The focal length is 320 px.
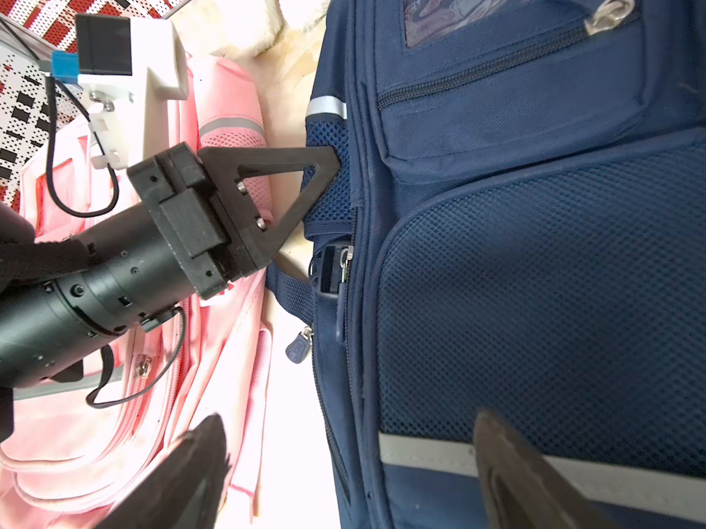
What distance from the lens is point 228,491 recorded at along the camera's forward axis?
22.2cm

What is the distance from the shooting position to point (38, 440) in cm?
25.1

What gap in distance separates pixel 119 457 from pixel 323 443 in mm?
164

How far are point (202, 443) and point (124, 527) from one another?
0.03 m

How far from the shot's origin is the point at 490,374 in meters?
0.12

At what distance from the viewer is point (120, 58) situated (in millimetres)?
164

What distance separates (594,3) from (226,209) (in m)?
0.19

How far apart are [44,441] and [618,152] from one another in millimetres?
411

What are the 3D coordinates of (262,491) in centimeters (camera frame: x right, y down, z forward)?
(-6.1, 14.1, 21.0)

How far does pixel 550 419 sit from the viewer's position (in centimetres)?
11.3

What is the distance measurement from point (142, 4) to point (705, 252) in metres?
0.70

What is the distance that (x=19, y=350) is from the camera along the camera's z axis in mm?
152

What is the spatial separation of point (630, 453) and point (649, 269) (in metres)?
0.06

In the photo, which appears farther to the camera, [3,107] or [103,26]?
[3,107]

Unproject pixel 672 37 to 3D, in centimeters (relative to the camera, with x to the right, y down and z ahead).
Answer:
(11.7, -7.8, 11.9)

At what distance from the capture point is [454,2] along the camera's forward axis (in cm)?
16.8

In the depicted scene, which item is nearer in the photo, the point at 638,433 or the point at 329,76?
the point at 638,433

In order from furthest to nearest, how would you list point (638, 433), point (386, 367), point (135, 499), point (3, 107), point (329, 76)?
1. point (3, 107)
2. point (329, 76)
3. point (386, 367)
4. point (638, 433)
5. point (135, 499)

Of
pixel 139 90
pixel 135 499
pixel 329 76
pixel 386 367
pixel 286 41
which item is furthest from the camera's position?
pixel 286 41

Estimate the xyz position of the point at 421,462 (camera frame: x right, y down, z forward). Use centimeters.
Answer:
(2.7, 7.4, 12.9)

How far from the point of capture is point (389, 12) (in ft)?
0.61

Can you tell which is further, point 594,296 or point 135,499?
point 594,296

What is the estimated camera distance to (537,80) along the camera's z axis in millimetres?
139
